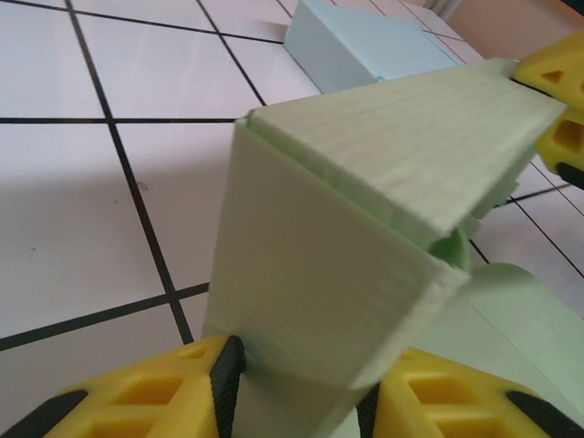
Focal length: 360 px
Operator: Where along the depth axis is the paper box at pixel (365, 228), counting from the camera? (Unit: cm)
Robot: 5.1 centimeters
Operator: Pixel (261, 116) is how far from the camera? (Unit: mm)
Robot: 59 millimeters
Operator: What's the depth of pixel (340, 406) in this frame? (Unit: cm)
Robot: 7.0 centimeters
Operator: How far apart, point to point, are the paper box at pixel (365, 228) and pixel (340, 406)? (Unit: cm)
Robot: 4.0 centimeters
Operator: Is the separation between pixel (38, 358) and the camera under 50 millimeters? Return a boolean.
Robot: false
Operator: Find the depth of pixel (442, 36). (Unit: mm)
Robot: 559 millimeters
